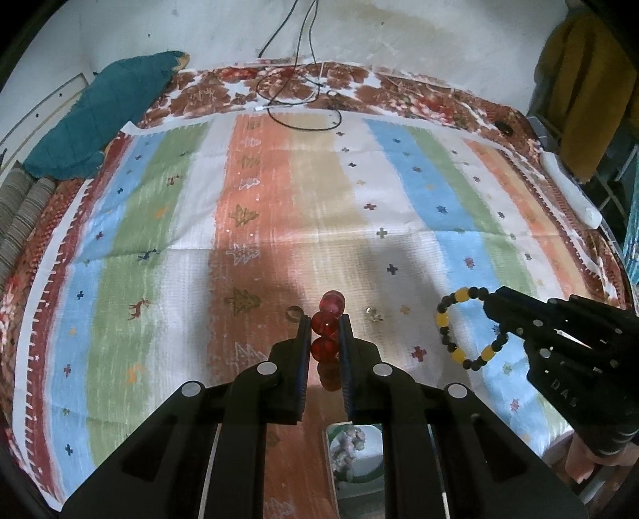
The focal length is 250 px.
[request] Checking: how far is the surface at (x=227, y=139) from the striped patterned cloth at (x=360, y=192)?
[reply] 29.8 cm
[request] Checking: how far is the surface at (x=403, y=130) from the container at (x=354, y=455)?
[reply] 68.0 cm
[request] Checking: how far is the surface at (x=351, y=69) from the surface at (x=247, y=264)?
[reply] 81.1 cm
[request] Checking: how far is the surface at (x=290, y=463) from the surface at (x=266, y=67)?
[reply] 100.6 cm
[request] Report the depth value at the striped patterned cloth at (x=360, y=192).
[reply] 38.8 cm
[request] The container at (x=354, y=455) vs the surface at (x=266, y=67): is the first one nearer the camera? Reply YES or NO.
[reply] YES
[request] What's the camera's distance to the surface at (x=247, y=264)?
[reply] 29.1 cm
